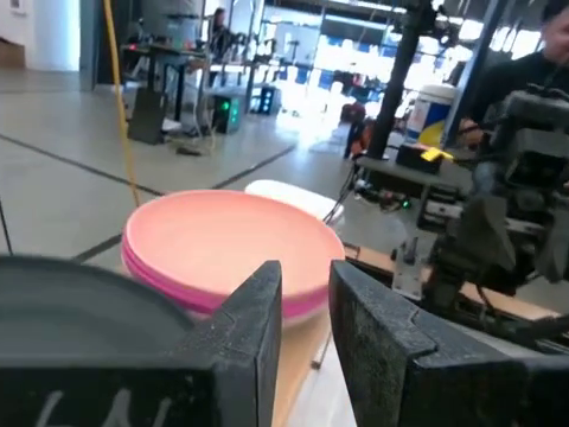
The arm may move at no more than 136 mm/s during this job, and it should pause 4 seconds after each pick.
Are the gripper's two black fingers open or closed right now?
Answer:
open
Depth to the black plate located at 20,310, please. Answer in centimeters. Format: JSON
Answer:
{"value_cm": 23.5}
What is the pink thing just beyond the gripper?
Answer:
a plate or shallow dish
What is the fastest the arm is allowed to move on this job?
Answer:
The arm may move at up to 136 mm/s.
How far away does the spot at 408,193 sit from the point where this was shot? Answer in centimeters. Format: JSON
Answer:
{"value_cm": 96.4}
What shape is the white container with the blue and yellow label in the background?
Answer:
roughly cylindrical, like a tub
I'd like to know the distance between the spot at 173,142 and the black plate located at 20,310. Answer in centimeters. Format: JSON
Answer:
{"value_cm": 356.4}
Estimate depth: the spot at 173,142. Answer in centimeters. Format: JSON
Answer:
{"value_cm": 360.9}
